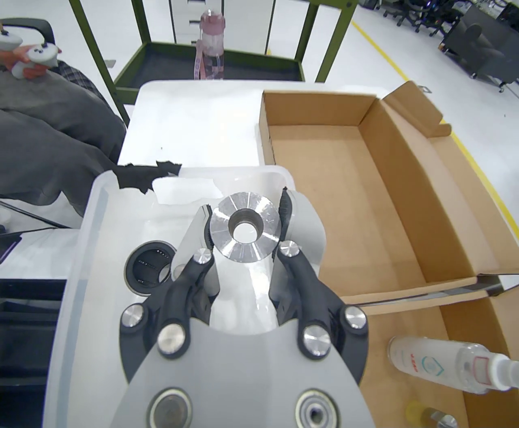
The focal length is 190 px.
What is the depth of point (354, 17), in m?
2.528
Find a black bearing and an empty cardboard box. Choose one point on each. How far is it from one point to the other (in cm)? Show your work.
Black bearing: at (149, 264), depth ~ 19.3 cm
Empty cardboard box: at (344, 195), depth ~ 30.7 cm
Difference across the image ~ 26.3 cm
Depth difference = 30.7 - 19.3 = 11.4 cm
Total distance = sqrt(difference across the image**2 + depth difference**2) = sqrt(26.3**2 + 11.4**2) = 28.7 cm
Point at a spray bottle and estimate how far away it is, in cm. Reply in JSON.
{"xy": [442, 364], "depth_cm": 14.5}
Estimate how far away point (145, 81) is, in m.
0.700
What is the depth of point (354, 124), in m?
0.380
